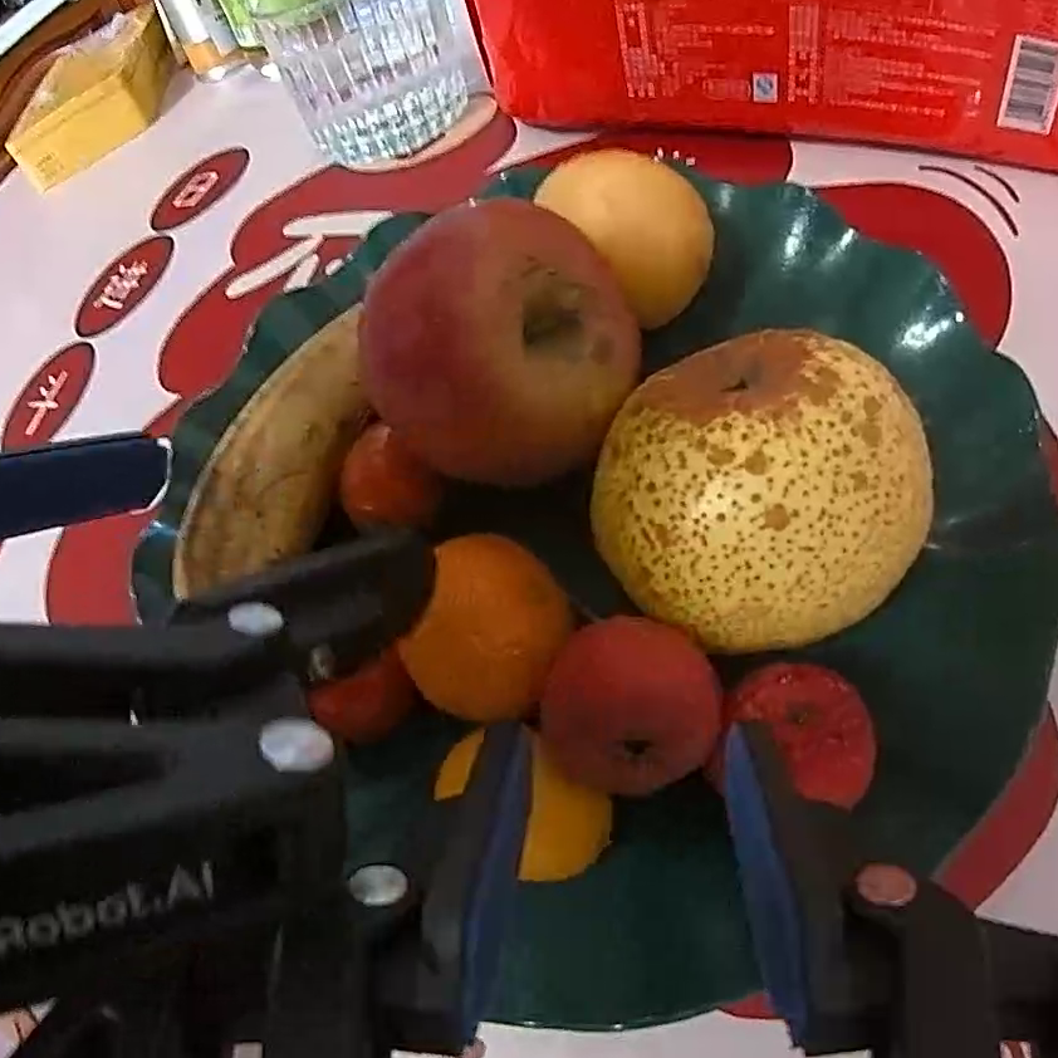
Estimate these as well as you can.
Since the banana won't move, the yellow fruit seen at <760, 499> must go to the left in the image to meet it.
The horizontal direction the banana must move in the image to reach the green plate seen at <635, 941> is right.
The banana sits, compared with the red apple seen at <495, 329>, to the left in the photo.
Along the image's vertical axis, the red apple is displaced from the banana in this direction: up.
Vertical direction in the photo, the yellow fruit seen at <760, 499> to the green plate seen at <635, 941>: down.
